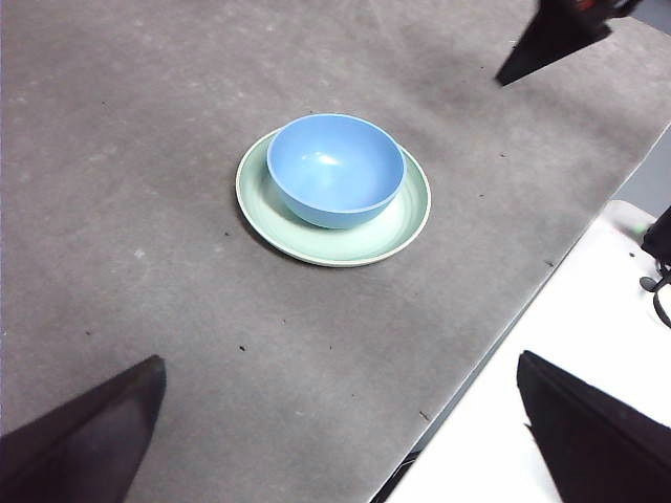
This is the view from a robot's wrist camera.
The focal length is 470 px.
Q: Seen in this image, does the green plate at pixel [409, 215] lie right or left of the gripper?
[a] right [b] left
A: a
Q: Quick check: if the gripper pushes 0.2 m straight ahead, do the fingertips stop short of the blue bowl at pixel [336, 167]?
[a] No [b] Yes
A: b
Q: Is the perpendicular distance from the blue bowl at pixel [336, 167] to the gripper's pointing axis greater than 0.04 m?
[a] No [b] Yes
A: a
